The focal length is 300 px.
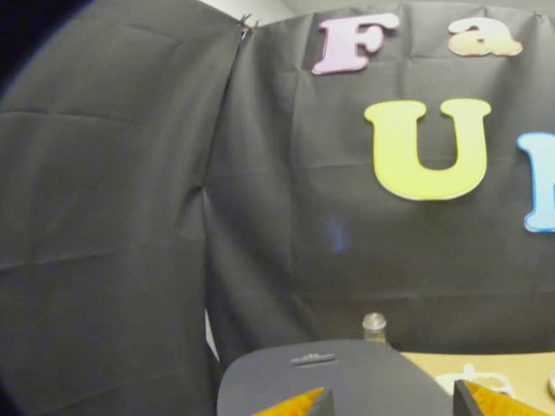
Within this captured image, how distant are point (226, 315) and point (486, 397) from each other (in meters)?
0.949

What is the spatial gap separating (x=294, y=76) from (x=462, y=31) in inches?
24.42

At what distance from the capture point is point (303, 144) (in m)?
0.872

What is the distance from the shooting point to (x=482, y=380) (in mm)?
367

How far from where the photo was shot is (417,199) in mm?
673

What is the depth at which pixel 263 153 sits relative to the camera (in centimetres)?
93.2

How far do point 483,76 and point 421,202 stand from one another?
509 mm

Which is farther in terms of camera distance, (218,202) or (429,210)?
(218,202)

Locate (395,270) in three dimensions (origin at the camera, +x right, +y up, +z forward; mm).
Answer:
(304, -185, 692)

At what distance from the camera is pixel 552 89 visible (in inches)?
20.34

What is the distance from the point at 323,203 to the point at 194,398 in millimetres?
817

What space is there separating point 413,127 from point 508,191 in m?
0.327

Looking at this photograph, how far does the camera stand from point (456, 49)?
697 millimetres

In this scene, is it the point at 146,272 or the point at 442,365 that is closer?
the point at 442,365

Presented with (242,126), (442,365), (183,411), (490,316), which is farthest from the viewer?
(242,126)

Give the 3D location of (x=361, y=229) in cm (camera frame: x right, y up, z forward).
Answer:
(22.5, -6.4, 74.8)

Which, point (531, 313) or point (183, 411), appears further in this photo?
point (183, 411)

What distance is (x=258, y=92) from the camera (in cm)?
102.0

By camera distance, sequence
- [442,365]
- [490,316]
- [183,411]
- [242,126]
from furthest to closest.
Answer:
[242,126] > [183,411] > [490,316] > [442,365]

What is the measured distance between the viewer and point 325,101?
0.868 meters

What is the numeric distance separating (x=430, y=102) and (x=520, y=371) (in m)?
0.845

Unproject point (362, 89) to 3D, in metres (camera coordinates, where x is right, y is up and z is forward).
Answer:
(0.228, 0.427, 0.816)

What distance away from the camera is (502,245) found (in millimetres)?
557
